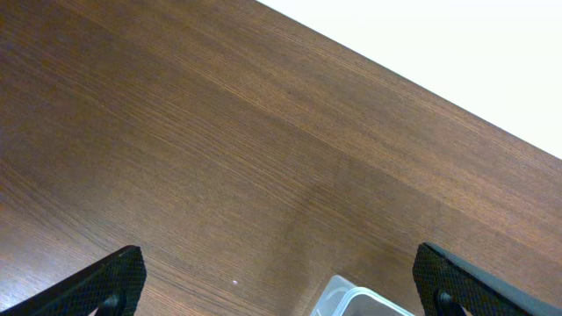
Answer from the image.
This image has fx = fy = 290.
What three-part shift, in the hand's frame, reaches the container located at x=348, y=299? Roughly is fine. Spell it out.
Seven centimetres right, then eighteen centimetres down, then thirteen centimetres forward.
